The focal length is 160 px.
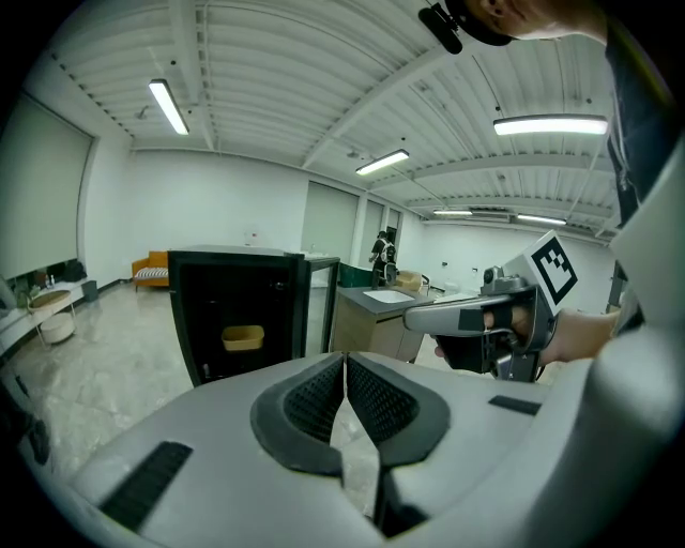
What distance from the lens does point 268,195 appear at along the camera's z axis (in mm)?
3103

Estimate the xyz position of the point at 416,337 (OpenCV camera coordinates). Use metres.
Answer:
(0.673, 0.589, 1.355)

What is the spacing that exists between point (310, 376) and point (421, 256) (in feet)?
20.354

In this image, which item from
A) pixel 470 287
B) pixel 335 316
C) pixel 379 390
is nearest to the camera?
pixel 379 390

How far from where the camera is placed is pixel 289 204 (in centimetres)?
340.0

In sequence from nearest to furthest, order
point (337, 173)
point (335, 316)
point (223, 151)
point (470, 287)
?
point (335, 316), point (223, 151), point (337, 173), point (470, 287)

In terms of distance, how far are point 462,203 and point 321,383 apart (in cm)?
506.3

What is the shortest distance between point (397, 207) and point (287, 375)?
18.618ft

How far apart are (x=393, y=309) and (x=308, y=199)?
354.4 centimetres

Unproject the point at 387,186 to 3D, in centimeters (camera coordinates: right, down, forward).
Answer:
(110.8, -218.3, 368.3)

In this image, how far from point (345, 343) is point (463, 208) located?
16.702ft

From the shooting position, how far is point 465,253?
4449mm

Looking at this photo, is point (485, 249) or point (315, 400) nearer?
point (315, 400)

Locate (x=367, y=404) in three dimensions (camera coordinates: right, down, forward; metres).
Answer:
(0.014, 0.078, 0.080)

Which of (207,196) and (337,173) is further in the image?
(337,173)

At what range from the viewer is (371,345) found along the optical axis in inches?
39.57

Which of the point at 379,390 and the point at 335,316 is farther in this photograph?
the point at 335,316

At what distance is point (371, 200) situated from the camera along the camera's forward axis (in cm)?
456.2

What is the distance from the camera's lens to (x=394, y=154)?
6.799 feet

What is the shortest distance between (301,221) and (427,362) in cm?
360.7

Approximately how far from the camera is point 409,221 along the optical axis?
513.9 cm

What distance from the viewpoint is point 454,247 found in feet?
15.510

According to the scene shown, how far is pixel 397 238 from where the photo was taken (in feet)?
16.892
